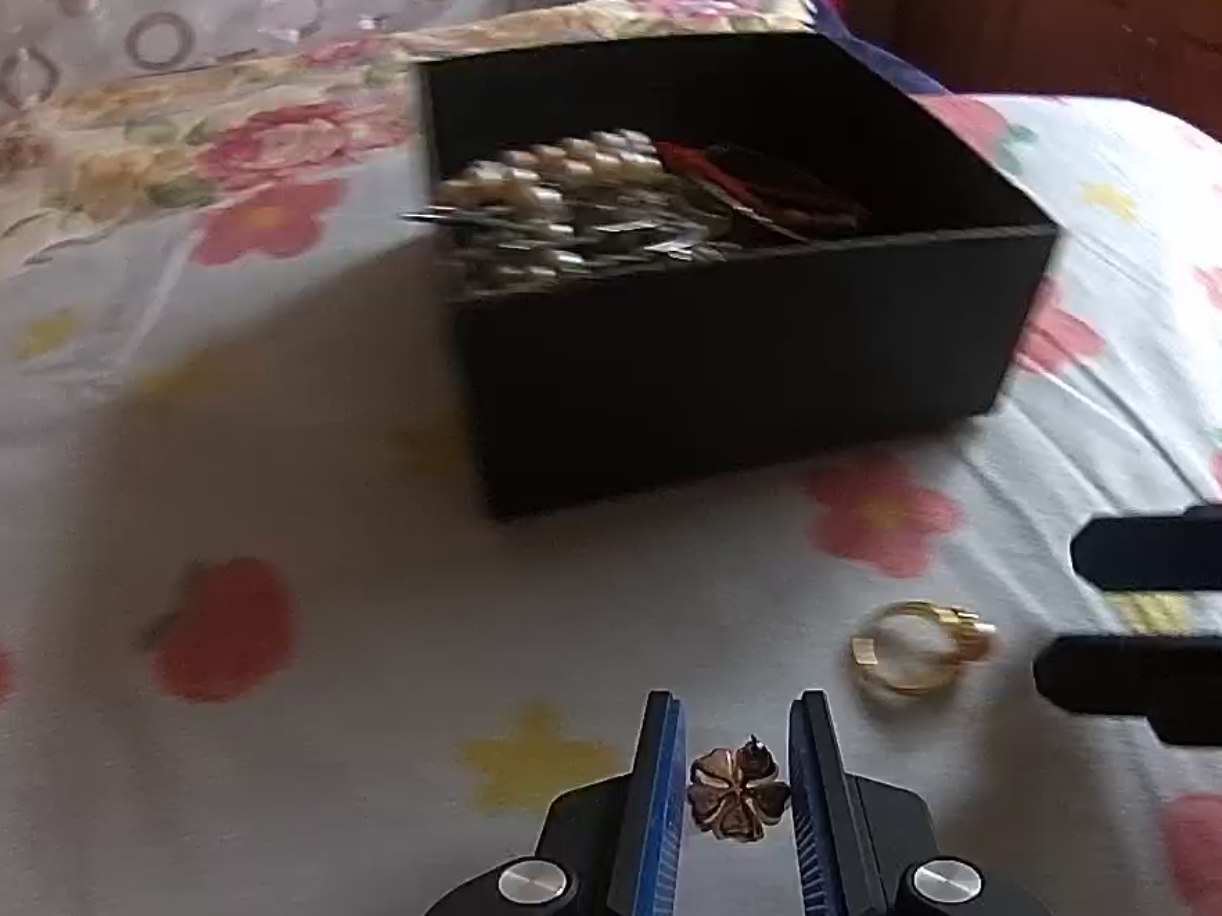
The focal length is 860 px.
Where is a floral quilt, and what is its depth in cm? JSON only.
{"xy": [135, 636], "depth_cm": 14.5}
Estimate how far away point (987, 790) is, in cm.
14.6
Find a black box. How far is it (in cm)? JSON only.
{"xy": [658, 373], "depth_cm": 15.8}
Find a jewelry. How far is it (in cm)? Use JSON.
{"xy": [966, 636], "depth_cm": 15.8}
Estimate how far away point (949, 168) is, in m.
0.198
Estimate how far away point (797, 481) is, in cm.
19.0
